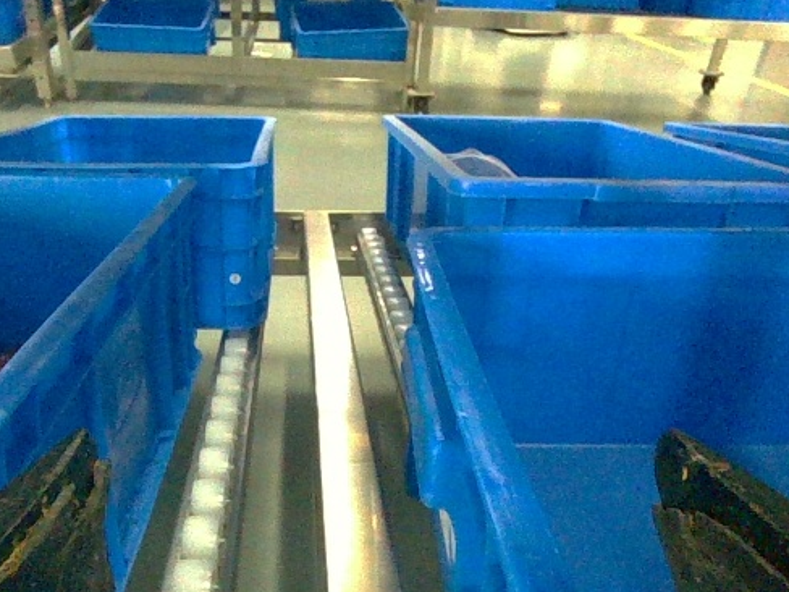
(1) How far is the blue box located at (88, 287) in front of your fingers, counting only the direction they point?
(A) 31.0 centimetres
(B) 18.7 centimetres
Solution: (B)
(2) need to line the fingers up with the blue box located at (88, 287), which way, left or right?
(A) right
(B) left
Solution: (B)
